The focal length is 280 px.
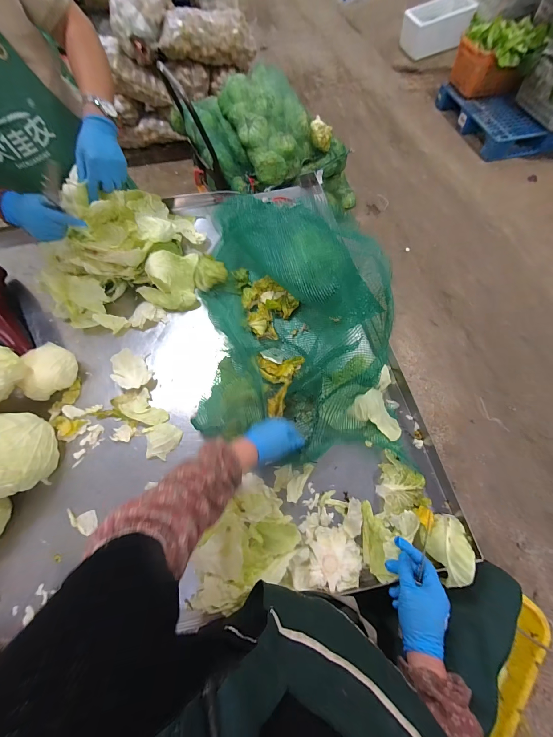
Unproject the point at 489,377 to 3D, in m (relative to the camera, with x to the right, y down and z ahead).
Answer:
(1.179, 0.048, 1.554)

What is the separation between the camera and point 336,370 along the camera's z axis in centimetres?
62.4

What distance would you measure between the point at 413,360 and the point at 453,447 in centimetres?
49.2

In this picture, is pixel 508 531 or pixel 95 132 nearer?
pixel 95 132

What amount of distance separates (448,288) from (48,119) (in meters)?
2.090

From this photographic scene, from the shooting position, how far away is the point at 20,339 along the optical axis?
72.3cm

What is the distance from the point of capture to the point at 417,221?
2.165 meters

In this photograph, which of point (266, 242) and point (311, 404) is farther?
point (266, 242)

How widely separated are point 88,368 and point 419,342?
1.578m

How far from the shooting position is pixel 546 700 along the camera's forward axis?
1083 millimetres

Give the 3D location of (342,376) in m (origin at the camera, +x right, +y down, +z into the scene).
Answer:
(0.141, 0.018, 0.599)

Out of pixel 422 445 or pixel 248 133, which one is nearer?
pixel 422 445

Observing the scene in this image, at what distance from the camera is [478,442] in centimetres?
137.4

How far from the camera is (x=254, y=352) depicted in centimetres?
65.6

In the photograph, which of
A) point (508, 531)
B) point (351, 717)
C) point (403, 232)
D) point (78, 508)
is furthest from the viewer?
point (403, 232)

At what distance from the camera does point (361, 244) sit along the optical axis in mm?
667

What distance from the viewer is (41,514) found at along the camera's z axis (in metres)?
0.588

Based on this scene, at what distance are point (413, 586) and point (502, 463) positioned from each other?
4.081 feet

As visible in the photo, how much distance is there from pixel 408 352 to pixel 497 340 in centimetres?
54.7

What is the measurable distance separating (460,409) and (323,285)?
1.251 m

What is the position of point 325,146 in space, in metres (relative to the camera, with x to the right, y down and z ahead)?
(0.300, -1.366, 1.731)

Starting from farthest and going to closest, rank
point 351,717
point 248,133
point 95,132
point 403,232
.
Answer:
point 403,232, point 248,133, point 95,132, point 351,717

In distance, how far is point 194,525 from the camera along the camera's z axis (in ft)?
1.189
